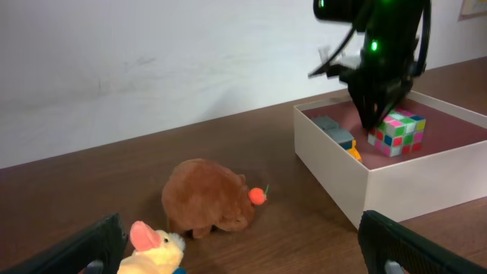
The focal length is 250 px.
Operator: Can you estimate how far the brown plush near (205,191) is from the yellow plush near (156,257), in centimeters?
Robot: 8.2 cm
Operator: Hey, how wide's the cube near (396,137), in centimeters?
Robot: 7.0 cm
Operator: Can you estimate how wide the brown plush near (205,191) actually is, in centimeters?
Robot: 10.3 cm
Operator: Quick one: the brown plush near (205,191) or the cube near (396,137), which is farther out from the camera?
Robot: the cube
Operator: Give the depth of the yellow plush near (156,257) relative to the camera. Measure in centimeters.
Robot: 24.1 cm
